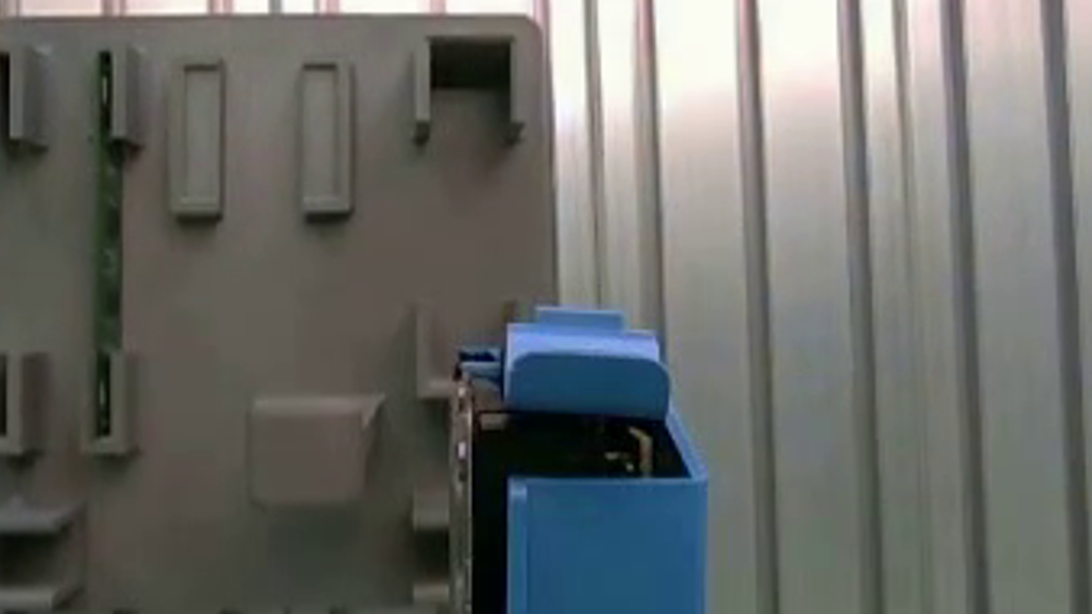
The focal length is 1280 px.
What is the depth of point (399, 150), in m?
0.468
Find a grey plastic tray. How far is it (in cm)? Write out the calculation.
Position in the image: (256, 224)
Edge pixels: (264, 21), (264, 605)
Size in pixels = 605 − 21 = 584 px
Physical size ≈ 21.2 cm
Depth = focal length × physical size / size in pixels = 1280 × 21.2 / 584 = 46.5 cm
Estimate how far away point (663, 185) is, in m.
0.481
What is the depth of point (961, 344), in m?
0.482
